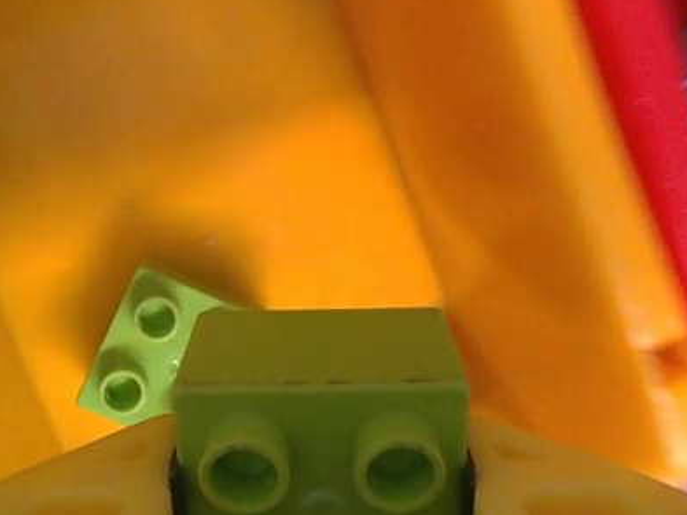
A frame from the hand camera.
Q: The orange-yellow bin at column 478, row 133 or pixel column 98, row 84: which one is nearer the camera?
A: The orange-yellow bin at column 478, row 133.
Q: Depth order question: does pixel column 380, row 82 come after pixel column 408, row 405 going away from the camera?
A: Yes.
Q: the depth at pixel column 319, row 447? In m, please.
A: 0.074 metres.
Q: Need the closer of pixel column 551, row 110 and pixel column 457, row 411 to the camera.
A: Pixel column 457, row 411.
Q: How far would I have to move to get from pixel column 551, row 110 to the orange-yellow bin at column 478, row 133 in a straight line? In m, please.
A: 0.022 metres.
